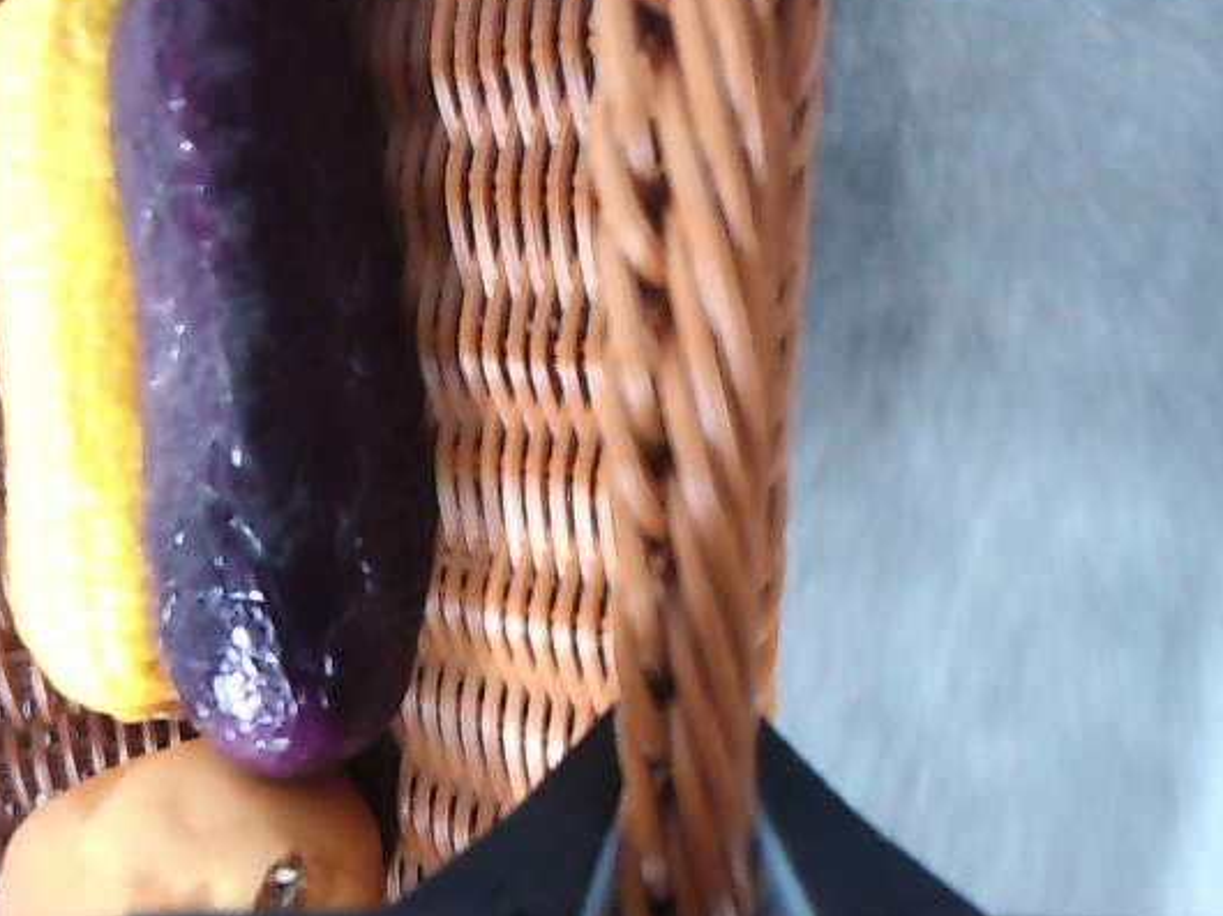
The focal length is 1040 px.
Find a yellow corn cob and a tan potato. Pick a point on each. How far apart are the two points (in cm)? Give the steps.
Yellow corn cob: at (54, 218), depth ~ 16.8 cm
Tan potato: at (176, 829), depth ~ 17.2 cm
Difference across the image ~ 10.1 cm
Depth difference = 17.2 - 16.8 = 0.4 cm
Distance = sqrt(difference across the image**2 + depth difference**2) = sqrt(10.1**2 + 0.4**2) = 10.1 cm
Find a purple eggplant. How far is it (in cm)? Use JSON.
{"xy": [289, 501], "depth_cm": 14.7}
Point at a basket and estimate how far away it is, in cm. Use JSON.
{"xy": [601, 125], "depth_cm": 8.7}
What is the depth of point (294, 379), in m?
0.147
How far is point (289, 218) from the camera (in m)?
0.146
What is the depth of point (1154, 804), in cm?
16.1
